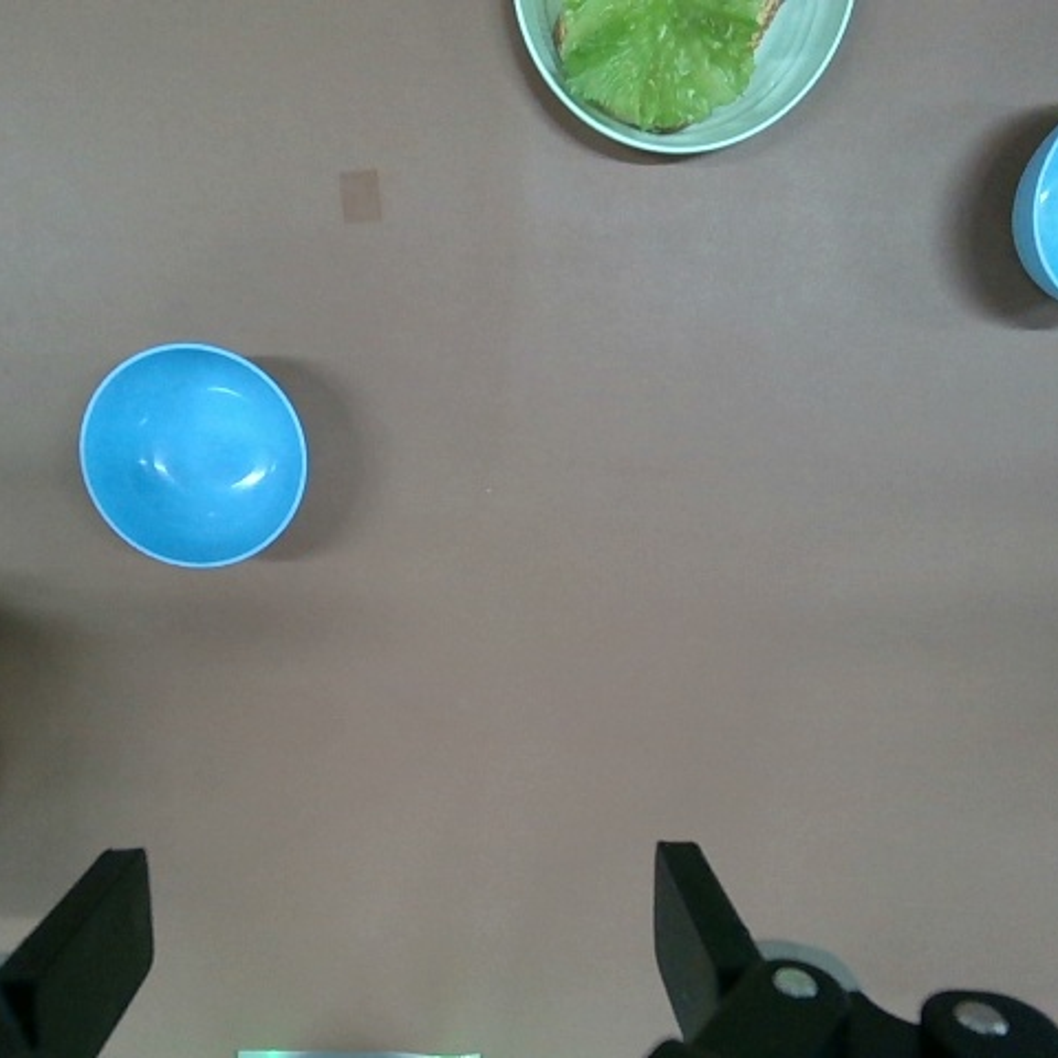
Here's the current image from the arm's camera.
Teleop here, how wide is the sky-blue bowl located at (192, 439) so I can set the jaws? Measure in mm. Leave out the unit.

132

